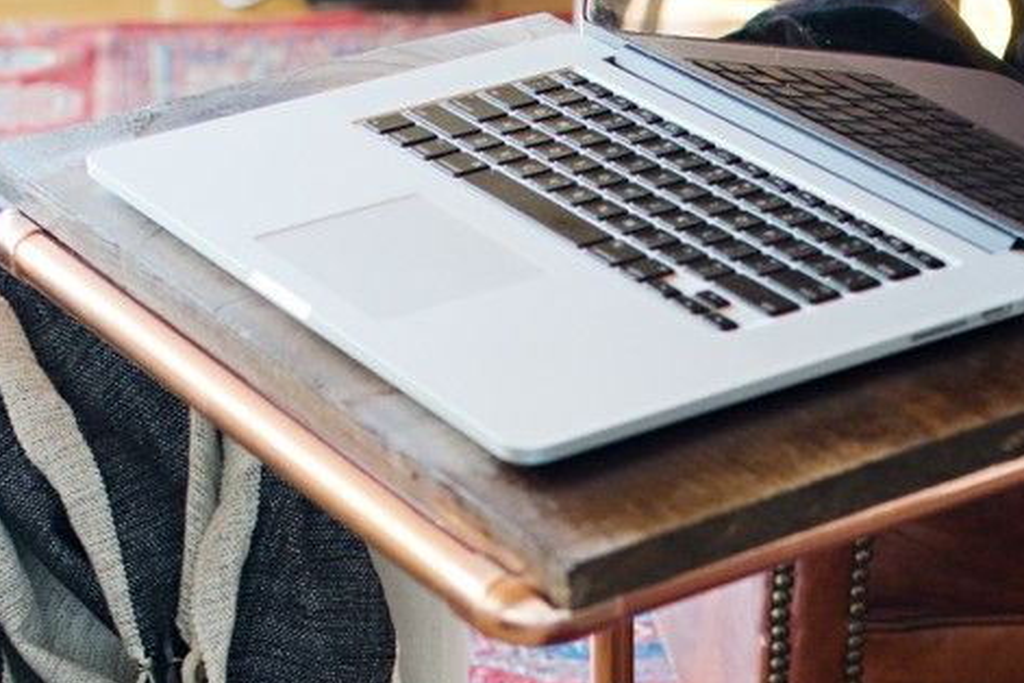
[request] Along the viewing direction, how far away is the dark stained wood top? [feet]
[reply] 4.7 feet
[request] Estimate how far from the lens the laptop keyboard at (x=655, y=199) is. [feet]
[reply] 5.2 feet
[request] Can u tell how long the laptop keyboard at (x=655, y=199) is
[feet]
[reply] 0.8 feet
